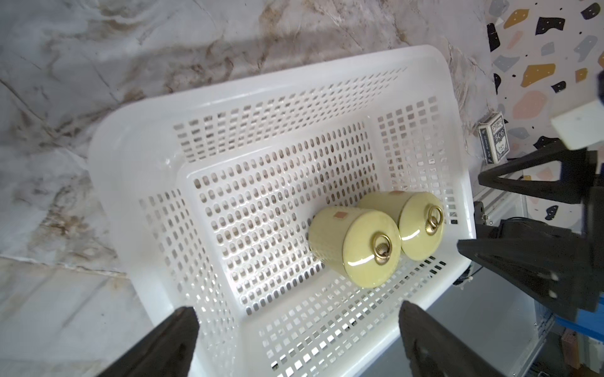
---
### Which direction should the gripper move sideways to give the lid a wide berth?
Left.

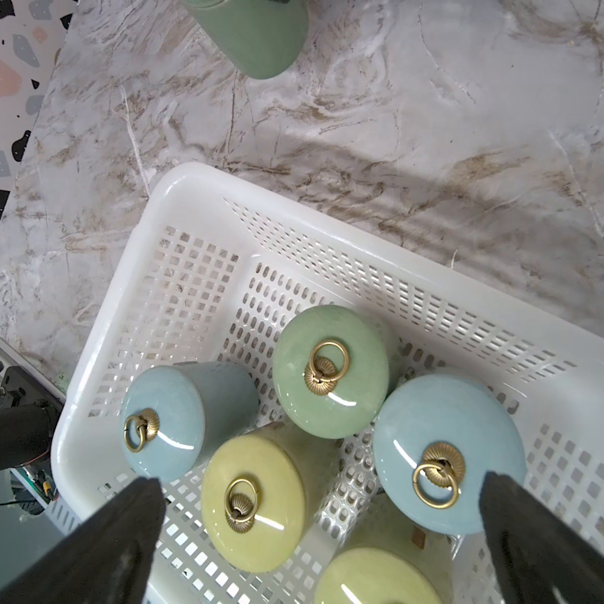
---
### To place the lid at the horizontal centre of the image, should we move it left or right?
Left.

